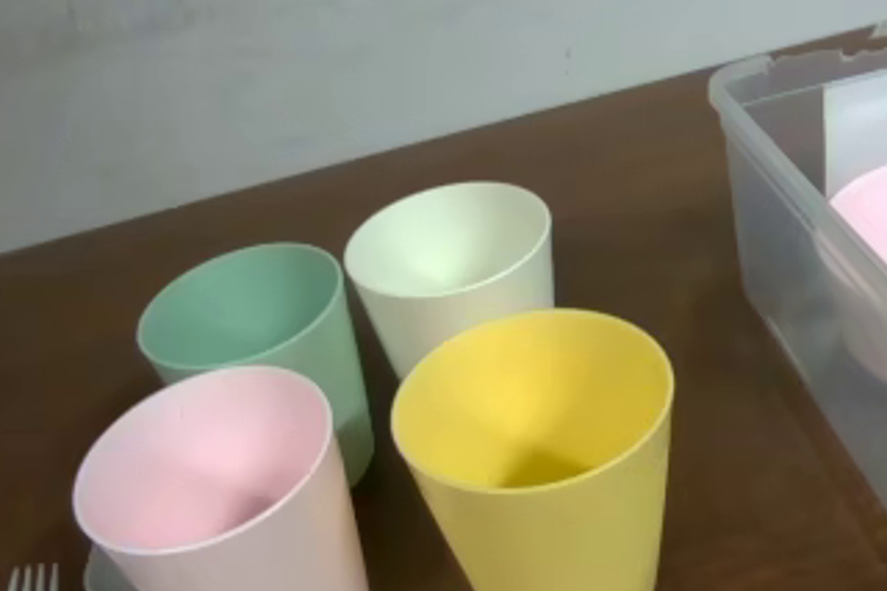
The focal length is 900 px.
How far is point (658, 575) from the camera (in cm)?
29.5
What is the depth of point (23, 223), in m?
0.62
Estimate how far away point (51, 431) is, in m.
0.44
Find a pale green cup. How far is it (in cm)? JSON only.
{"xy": [256, 312], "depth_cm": 36.7}
